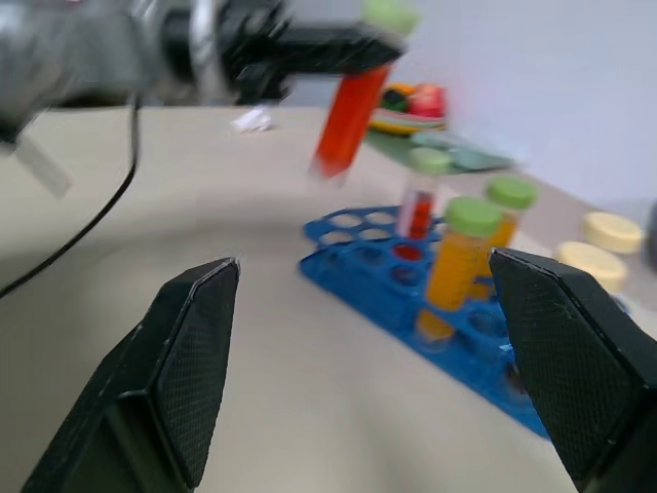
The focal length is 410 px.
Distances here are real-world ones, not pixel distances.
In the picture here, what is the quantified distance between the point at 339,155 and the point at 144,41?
0.432ft

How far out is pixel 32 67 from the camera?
0.21 meters

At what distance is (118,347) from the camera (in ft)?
0.21

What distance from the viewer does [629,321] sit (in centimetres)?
6.4

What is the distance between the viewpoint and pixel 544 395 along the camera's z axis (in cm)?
7.7

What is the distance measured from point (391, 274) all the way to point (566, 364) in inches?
9.61

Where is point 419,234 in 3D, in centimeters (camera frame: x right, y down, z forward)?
(8.4, -1.2, 35.5)

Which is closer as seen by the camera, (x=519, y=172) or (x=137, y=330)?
(x=137, y=330)

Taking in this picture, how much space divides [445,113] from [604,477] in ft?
2.66

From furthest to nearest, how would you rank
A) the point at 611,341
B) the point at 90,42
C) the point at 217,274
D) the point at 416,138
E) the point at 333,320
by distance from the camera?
1. the point at 416,138
2. the point at 333,320
3. the point at 90,42
4. the point at 217,274
5. the point at 611,341

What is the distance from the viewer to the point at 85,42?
0.21 meters

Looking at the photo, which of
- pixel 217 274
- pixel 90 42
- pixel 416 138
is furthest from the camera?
pixel 416 138

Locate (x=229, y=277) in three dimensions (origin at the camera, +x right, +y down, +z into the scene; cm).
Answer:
(-2.2, 0.7, 9.4)

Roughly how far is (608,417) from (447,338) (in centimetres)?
23.7

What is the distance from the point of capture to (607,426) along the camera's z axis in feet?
0.20

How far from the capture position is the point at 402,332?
308 millimetres

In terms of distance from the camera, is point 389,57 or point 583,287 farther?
point 389,57

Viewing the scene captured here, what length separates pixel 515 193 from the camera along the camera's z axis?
0.28 meters

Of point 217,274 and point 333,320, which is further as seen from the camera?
point 333,320

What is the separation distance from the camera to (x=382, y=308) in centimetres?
31.3

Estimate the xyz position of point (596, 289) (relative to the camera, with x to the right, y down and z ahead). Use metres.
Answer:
(0.048, 0.007, 0.070)

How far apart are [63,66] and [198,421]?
22.7cm
